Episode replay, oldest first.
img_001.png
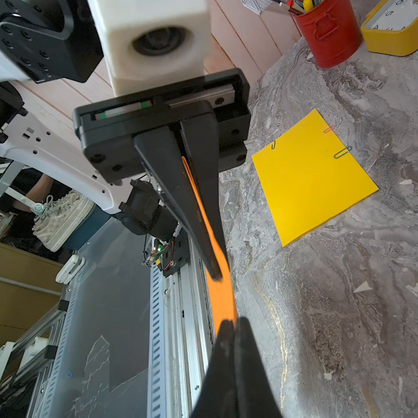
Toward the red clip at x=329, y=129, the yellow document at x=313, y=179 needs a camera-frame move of 4 cm to the right, 8 cm up and 3 cm forward.
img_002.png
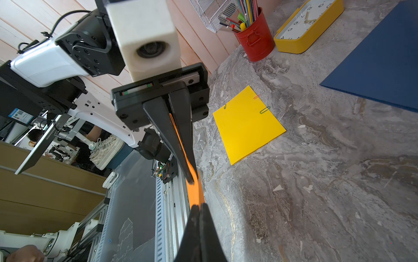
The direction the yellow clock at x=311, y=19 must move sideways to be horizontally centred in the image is left.
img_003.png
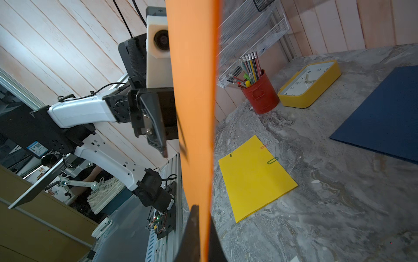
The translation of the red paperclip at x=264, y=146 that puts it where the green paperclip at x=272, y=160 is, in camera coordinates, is 0 cm to the right, 3 cm down and 5 cm back.
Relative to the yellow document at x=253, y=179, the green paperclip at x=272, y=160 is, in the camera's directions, 5 cm to the right, 4 cm up and 0 cm forward.
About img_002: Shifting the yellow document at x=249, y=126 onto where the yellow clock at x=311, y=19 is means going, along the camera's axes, 16 cm to the right, 26 cm up and 2 cm back.
